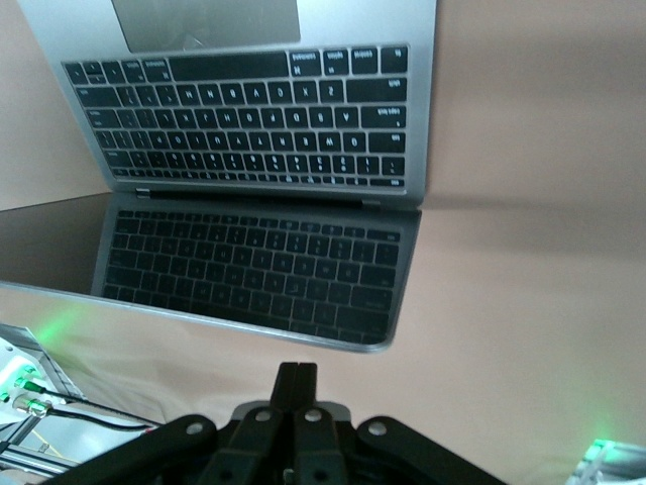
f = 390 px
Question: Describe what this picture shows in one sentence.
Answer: An open silver laptop with black keys, seen upside down, sits on a pale surface with its keyboard reflected in the dark screen, while a black gripper reaches in from the bottom and green-lit equipment shows in the lower corners.

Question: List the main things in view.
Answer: Open laptop, black gripper, black cables, green-lit equipment, pale surface

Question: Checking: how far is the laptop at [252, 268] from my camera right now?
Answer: 0.269 m

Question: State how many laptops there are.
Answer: One laptop

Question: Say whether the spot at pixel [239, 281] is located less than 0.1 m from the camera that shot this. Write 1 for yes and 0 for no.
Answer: 0

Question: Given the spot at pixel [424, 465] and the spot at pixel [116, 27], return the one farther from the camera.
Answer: the spot at pixel [116, 27]

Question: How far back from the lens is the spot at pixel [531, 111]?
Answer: 0.250 m

